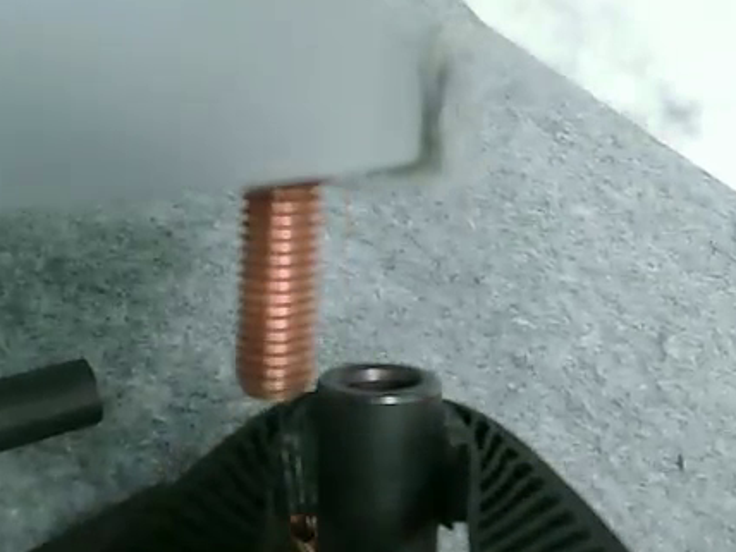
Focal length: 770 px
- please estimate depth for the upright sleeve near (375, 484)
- about 109 mm
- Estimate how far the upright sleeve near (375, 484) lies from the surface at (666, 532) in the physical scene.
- about 160 mm
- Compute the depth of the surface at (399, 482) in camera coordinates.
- about 110 mm
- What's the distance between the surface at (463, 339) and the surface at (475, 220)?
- about 70 mm
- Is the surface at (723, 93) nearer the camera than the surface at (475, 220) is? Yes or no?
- no
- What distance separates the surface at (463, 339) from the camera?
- about 268 mm
